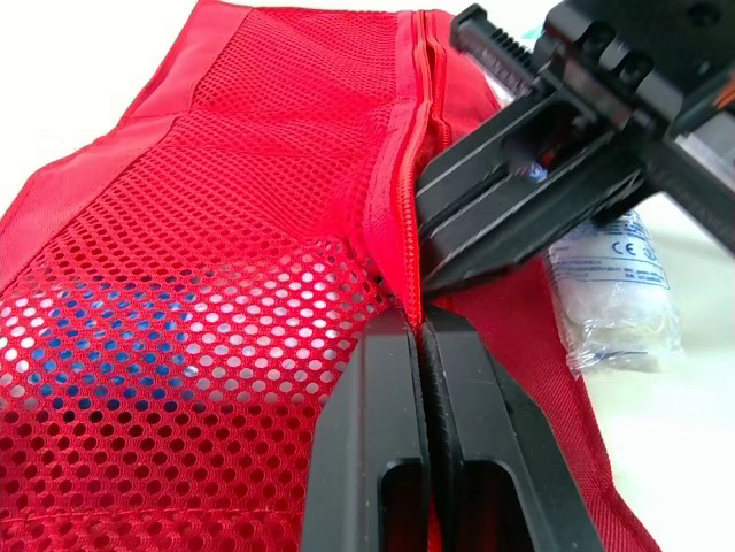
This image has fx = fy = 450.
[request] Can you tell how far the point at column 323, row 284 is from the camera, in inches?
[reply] 4.5 in
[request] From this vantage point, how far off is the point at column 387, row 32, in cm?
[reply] 22.9 cm
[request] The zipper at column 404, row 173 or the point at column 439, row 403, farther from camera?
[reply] the zipper at column 404, row 173
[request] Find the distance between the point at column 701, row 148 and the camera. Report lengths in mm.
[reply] 98 mm
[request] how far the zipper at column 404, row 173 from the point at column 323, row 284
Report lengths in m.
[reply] 0.036 m
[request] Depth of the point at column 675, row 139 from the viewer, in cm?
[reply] 9.8 cm
